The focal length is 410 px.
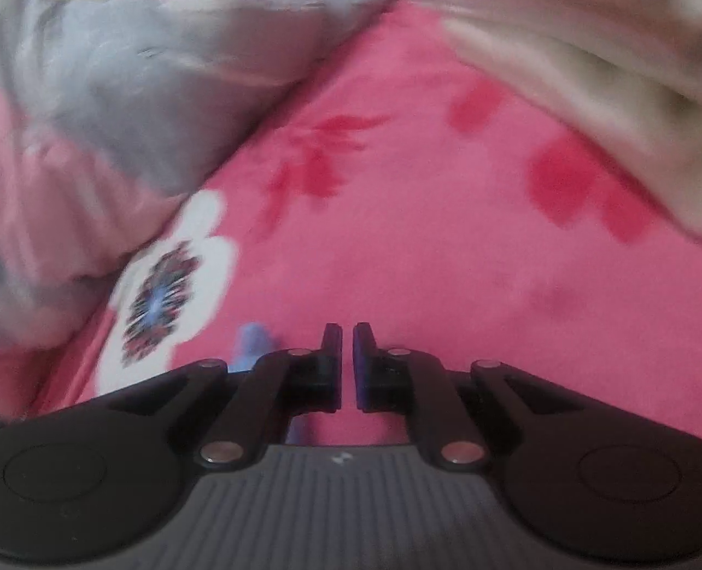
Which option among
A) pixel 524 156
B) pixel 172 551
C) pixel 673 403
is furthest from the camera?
pixel 524 156

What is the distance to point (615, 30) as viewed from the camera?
83mm

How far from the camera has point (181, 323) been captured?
0.312 m

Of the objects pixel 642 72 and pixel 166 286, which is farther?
pixel 166 286

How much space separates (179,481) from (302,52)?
0.417 metres

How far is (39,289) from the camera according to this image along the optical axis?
37.2 cm

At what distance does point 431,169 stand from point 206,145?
10.82 inches

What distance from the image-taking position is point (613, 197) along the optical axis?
0.136m

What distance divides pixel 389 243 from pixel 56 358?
569 mm

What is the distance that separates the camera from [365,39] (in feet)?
1.232

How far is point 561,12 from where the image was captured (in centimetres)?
10.1

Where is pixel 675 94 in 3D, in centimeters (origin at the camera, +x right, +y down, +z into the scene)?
(10.0, -5.4, 8.5)

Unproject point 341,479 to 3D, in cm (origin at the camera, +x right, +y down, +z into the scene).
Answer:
(-0.1, 2.8, 5.4)

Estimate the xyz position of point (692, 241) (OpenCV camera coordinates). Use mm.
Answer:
(119, -11, 105)

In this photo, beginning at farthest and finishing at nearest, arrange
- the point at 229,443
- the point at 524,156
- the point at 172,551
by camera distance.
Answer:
the point at 524,156 > the point at 229,443 > the point at 172,551

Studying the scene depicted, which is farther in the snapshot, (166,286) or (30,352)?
(30,352)

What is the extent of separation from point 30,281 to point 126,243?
13.0 cm

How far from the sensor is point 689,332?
9.5 centimetres

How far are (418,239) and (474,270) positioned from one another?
0.040 metres

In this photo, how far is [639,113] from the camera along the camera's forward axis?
3.93 inches

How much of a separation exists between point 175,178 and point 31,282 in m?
0.214

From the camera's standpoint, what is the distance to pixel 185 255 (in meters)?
0.370
